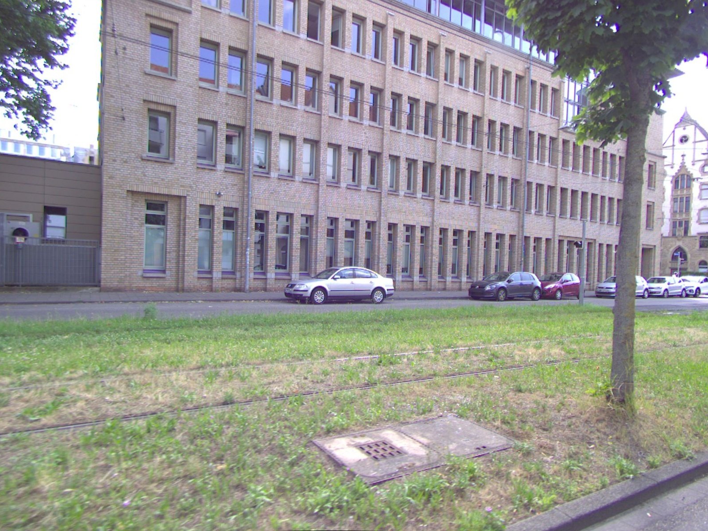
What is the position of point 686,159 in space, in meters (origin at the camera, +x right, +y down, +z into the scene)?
(49.76, -15.36, 68.07)

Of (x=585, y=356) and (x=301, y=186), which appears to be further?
(x=301, y=186)

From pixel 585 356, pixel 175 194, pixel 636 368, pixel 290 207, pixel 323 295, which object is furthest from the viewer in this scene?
pixel 290 207

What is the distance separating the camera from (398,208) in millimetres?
24115

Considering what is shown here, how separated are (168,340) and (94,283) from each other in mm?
11586

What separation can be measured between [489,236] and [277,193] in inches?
576

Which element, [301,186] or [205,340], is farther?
[301,186]

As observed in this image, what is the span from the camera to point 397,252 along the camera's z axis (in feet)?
79.3

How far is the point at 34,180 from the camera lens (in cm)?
1763

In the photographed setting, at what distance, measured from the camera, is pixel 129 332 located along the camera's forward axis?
7788 millimetres

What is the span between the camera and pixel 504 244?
28884 mm

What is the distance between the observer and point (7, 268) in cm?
1488

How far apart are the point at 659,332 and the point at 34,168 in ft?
73.5

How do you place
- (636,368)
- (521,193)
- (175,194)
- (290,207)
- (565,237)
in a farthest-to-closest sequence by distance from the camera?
(565,237) → (521,193) → (290,207) → (175,194) → (636,368)

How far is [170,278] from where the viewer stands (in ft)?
58.7

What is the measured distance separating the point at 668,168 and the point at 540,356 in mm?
78726

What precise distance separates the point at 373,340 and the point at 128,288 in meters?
13.1

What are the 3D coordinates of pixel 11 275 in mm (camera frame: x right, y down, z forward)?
(-12241, 355, 14974)

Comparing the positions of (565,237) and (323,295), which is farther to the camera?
(565,237)

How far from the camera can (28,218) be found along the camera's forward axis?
17137 mm

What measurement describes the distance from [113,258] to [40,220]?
14.9 feet

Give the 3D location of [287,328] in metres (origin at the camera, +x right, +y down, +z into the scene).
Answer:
(-1.37, 1.26, 8.95)

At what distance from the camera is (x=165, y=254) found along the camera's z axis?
58.2 ft
